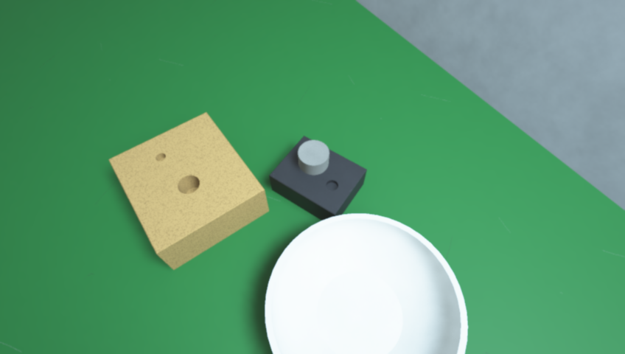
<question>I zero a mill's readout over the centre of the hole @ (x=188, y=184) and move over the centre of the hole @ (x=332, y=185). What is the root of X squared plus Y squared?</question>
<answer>11.2 centimeters</answer>
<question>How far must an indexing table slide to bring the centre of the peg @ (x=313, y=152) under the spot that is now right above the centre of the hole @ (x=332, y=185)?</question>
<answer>2.7 centimeters</answer>
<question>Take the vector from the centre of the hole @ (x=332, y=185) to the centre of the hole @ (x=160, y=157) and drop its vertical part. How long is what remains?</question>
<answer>14.1 centimeters</answer>
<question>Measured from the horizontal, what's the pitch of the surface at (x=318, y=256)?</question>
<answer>38°</answer>
